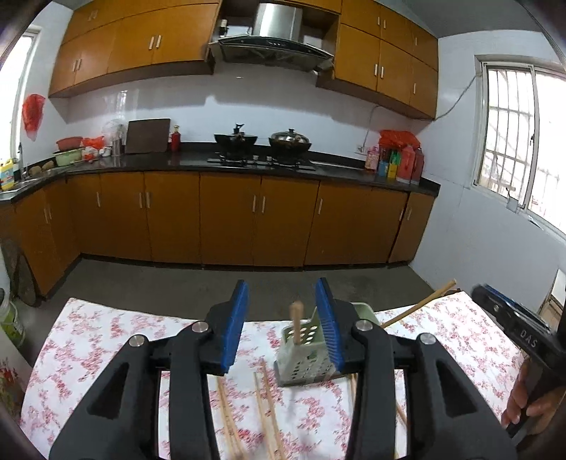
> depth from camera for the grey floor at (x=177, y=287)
About 1.32 m.
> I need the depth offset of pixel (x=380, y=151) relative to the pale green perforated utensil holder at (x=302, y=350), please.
About 1.62 m.
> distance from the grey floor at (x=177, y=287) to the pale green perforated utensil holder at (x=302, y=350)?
About 1.33 m.
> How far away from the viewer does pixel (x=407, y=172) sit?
About 1.67 m.
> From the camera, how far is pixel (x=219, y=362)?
About 0.07 m.
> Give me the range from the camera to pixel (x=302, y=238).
About 1.56 m.
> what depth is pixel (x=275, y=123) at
About 1.68 m.
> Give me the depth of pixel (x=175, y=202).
About 1.26 m.
